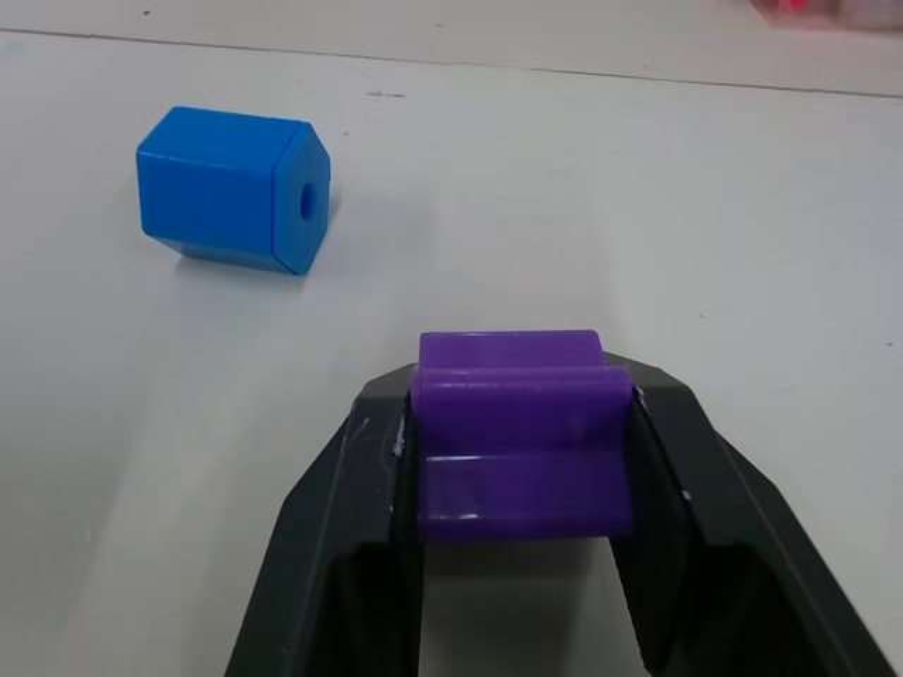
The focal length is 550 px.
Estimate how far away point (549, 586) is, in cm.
8.9
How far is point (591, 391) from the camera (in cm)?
7.4
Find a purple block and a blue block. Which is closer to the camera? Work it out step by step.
Purple block: pixel (521, 439), depth ≈ 7.6 cm
Blue block: pixel (234, 188), depth ≈ 11.5 cm
Comparison: 7.6 < 11.5
Answer: purple block
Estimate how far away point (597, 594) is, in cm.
8.8
